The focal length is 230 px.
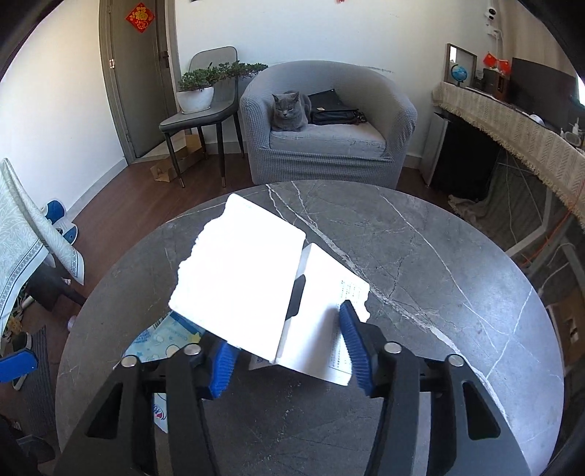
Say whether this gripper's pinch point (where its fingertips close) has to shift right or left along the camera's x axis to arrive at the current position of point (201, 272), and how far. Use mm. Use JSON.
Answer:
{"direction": "left", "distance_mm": 41}

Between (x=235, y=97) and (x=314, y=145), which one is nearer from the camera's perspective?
(x=314, y=145)

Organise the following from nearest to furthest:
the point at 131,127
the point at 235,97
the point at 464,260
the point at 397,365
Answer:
the point at 397,365
the point at 464,260
the point at 235,97
the point at 131,127

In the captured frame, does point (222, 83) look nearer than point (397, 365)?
No

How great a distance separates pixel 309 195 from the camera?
236 millimetres

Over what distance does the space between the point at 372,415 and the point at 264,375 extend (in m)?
0.069

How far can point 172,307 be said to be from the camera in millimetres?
82

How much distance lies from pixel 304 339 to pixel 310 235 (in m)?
0.111

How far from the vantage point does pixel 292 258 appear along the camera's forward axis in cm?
11.5

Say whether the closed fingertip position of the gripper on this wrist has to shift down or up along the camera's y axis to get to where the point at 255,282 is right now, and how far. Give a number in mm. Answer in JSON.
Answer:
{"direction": "up", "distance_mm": 20}

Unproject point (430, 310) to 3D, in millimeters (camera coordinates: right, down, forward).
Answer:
(103, 47, 140)

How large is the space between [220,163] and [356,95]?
0.828 metres

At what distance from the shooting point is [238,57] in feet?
3.318

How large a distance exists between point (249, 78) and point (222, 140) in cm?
49.1

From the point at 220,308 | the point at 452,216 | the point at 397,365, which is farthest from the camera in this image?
the point at 452,216

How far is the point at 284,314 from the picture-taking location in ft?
0.322

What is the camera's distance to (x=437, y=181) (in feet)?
3.819

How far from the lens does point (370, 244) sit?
0.611 ft

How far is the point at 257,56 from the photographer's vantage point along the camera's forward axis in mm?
1010

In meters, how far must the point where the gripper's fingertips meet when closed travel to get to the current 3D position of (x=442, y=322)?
0.112

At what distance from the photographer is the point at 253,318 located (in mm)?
92

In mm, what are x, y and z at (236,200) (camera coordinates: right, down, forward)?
(-31, -26, 121)

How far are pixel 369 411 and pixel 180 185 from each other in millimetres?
1476

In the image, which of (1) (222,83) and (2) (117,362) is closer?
(2) (117,362)

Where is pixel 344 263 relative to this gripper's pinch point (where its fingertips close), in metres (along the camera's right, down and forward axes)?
(0.040, -0.023, 0.043)

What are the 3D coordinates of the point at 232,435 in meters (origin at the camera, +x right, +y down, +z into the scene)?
(-0.033, 0.106, 0.089)

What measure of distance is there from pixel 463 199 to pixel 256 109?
1337 millimetres
